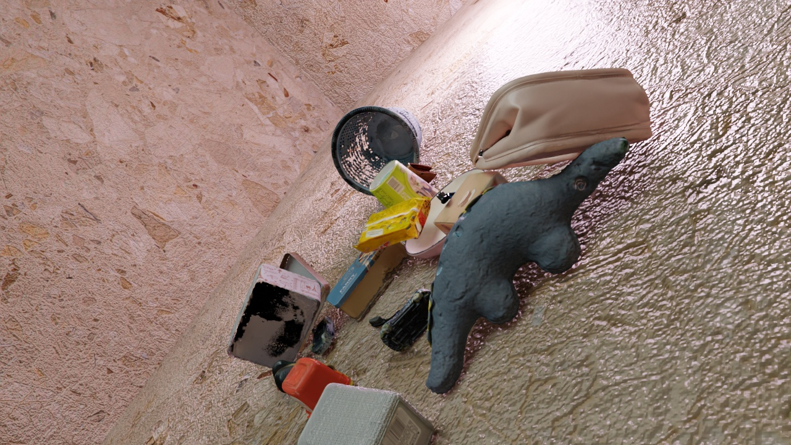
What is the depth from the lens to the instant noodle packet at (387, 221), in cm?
99.7
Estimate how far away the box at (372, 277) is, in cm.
105.9
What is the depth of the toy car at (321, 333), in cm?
106.5
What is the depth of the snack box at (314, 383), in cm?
86.4
